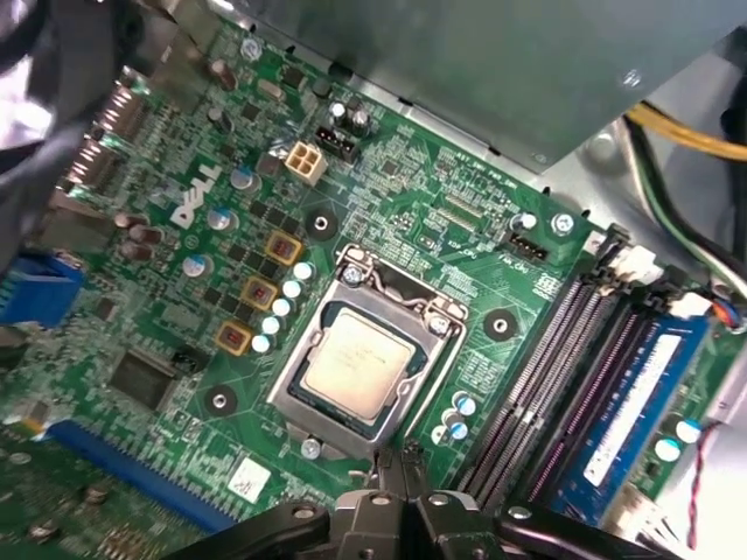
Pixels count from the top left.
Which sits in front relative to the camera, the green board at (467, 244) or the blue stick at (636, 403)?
the blue stick
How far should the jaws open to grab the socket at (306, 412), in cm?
5.3 cm
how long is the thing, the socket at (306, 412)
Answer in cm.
7.5 cm
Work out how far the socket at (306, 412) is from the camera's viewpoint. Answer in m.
0.165 m
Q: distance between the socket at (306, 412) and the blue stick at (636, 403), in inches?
4.3 in
